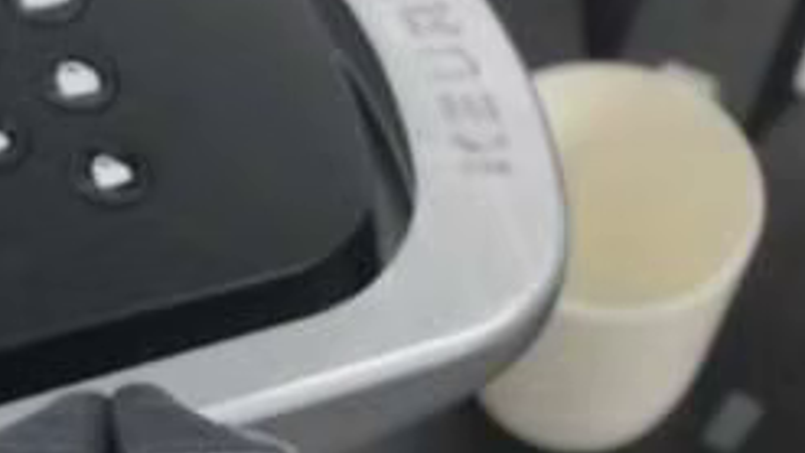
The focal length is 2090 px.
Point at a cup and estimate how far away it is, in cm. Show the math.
Position in the image: (659, 167)
Opposite edges: (598, 452), (665, 70)
Apparent size = √((665 - 598)² + (452 - 70)²) = 388 px
Real size ≈ 10.5 cm
Distance from the camera = focal length · real size / apparent size = 2090 · 10.5 / 388 = 56.6 cm
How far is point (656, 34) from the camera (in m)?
0.646
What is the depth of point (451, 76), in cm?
28.7
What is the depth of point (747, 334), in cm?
59.0
